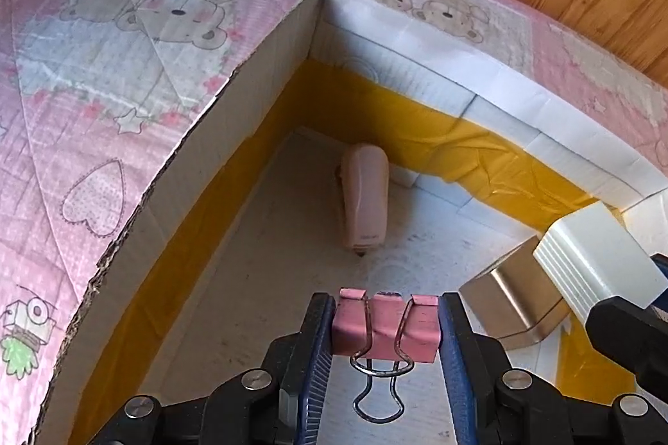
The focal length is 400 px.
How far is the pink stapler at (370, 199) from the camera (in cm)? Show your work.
Actual size ≈ 2.5 cm
Edge pixels: (342, 197), (387, 201)
Size in pixels = √((387 − 342)² + (201 − 197)²) = 45 px
Depth = focal length × actual size ÷ size in pixels = 400 × 2.5 ÷ 45 = 22.2 cm
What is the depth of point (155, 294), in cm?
12.8
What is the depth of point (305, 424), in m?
0.071
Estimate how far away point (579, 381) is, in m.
0.201
